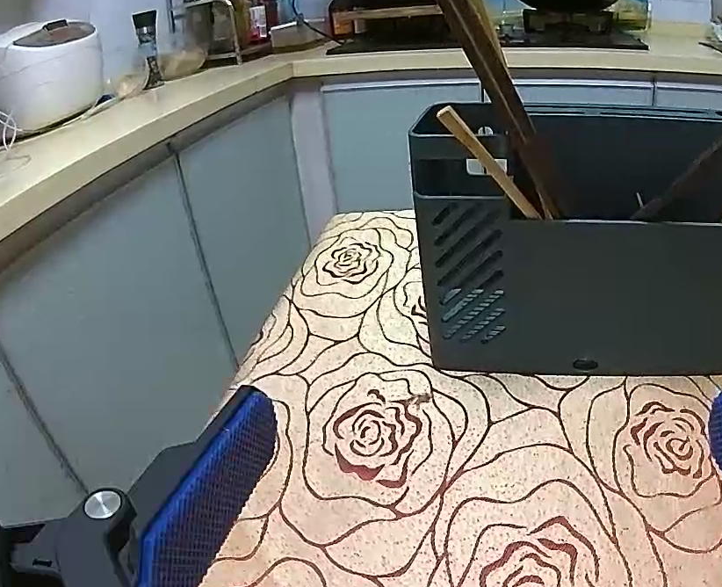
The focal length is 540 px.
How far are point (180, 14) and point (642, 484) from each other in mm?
1475

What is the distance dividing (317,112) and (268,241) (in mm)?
314

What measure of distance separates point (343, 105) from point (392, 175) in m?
0.195

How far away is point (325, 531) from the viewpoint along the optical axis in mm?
268

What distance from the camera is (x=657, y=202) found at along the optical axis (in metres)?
0.255

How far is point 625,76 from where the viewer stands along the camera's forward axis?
94.3 centimetres

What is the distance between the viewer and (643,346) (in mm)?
307

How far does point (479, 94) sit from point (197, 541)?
43.70 inches

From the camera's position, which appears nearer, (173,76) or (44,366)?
(44,366)

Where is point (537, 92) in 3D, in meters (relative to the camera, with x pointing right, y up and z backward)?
(0.353, 0.415, -1.018)

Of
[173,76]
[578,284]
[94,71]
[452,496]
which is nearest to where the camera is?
[452,496]

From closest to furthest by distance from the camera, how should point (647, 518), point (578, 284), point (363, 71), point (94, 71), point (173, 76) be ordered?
point (647, 518) → point (578, 284) → point (94, 71) → point (363, 71) → point (173, 76)

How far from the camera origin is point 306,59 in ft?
3.816

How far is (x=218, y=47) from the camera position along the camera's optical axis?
1.277m

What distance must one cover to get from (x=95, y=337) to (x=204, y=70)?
2.838ft

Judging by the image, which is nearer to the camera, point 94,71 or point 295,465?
point 295,465

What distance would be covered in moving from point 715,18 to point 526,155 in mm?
1463

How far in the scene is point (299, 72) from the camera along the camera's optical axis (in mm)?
1146

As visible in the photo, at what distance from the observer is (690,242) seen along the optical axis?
259 millimetres

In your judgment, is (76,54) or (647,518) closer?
(647,518)

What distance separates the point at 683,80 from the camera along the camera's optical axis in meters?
0.901

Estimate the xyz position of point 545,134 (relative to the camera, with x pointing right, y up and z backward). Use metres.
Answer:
(0.107, 0.094, -0.296)

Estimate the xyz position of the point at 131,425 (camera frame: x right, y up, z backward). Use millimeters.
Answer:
(-350, -198, -744)
